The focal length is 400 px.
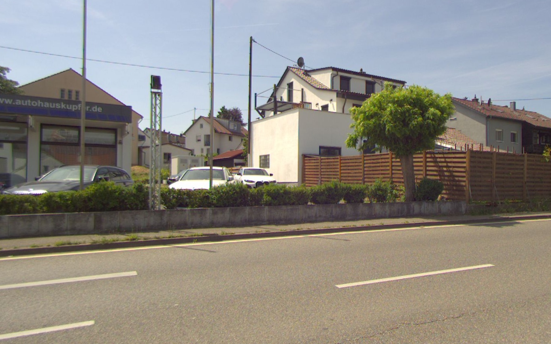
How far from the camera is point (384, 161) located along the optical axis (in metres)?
16.9

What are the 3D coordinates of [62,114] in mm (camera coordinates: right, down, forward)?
(-9105, -2367, 17967)

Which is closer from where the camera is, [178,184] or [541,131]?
[178,184]

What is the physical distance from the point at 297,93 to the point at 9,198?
25657 mm

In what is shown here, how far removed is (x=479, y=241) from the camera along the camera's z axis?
805 centimetres

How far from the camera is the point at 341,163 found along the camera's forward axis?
65.3 feet

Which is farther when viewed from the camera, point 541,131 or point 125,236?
point 541,131

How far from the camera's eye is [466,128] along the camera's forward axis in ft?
139

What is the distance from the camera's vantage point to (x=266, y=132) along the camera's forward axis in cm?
2700

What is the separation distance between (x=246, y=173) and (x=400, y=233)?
43.2 ft

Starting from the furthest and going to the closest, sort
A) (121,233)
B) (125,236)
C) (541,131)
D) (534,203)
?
(541,131)
(534,203)
(121,233)
(125,236)

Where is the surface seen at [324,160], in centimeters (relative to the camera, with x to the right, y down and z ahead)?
(263, -59, 2117)

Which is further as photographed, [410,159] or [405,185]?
[410,159]

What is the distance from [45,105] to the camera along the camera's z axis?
17.4 m

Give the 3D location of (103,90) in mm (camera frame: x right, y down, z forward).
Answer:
(-21225, -9720, 51480)

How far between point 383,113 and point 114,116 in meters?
12.3

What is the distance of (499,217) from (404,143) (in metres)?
3.76

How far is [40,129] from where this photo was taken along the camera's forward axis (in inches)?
777

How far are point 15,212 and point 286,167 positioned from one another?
17.1 metres

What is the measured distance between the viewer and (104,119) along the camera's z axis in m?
19.2

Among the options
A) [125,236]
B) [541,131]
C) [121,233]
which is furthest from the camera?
[541,131]

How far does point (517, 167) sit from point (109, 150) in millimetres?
21355

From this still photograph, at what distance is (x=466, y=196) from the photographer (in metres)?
13.5
